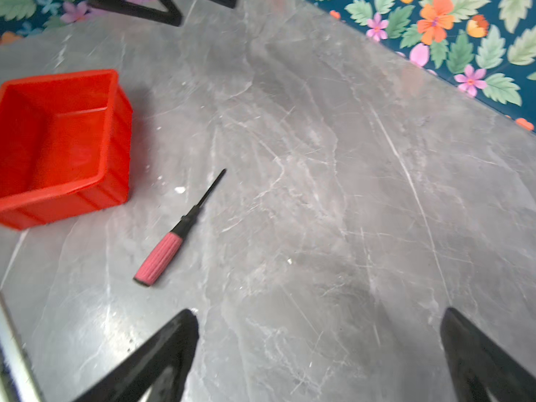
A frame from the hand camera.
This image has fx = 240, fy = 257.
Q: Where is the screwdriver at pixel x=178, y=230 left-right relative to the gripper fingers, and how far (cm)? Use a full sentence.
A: I need to move sideways to line up with the screwdriver at pixel x=178, y=230, and the move is 16.6 cm to the left.
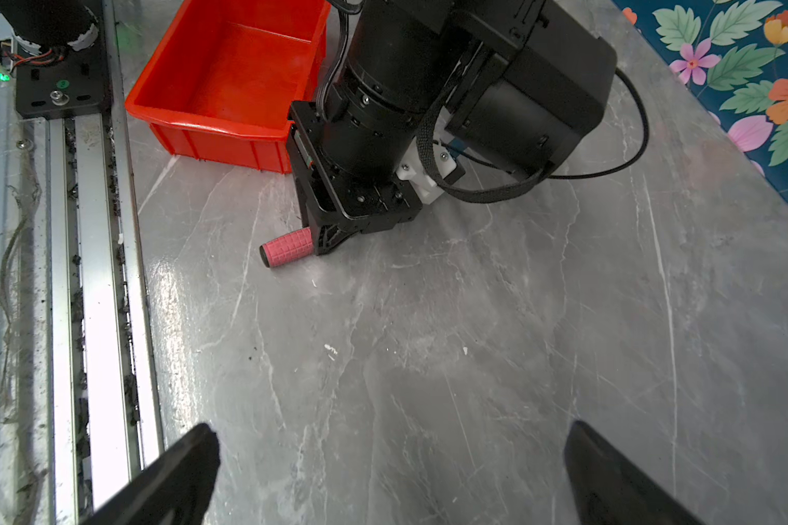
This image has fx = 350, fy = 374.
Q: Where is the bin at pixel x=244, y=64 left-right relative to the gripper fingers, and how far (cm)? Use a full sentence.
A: I need to move sideways to line up with the bin at pixel x=244, y=64, and the move is 15.1 cm to the left.
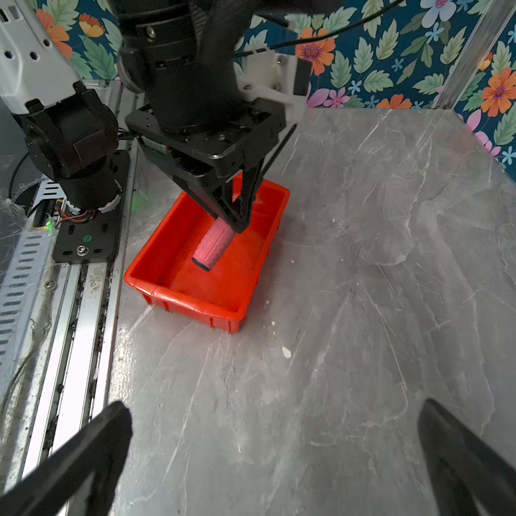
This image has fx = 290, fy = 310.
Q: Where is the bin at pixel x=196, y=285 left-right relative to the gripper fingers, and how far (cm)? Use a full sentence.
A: I need to move sideways to line up with the bin at pixel x=196, y=285, and the move is 8.5 cm to the left.
